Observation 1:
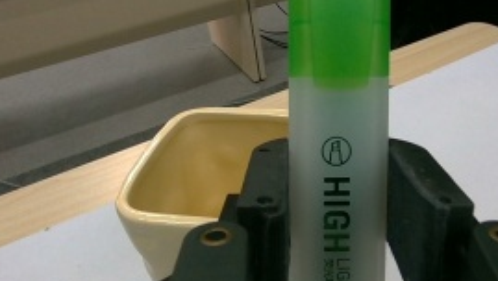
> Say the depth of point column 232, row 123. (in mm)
That's 224 millimetres.
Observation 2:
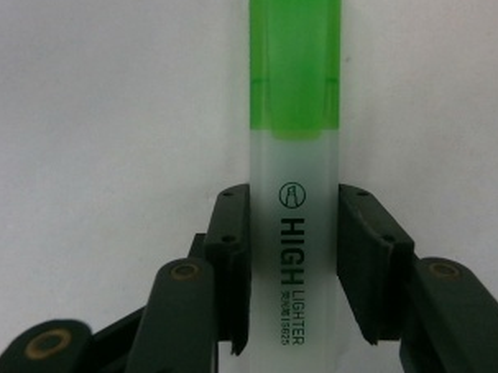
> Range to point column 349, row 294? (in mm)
I'd say 87 millimetres.
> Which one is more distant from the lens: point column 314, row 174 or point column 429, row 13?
Point column 429, row 13.
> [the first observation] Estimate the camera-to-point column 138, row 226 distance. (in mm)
It's roughly 171 millimetres from the lens.
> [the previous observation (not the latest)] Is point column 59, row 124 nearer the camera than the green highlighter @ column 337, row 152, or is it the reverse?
The green highlighter @ column 337, row 152.
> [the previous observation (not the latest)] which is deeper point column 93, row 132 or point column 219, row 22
It's point column 219, row 22.
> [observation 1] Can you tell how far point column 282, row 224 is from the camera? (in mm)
Maybe 73 millimetres.
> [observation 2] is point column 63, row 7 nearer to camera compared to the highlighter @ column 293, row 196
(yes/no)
no
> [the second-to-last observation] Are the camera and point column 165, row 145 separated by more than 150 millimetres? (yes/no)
yes
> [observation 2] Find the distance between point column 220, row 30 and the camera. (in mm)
It's 111 millimetres away.
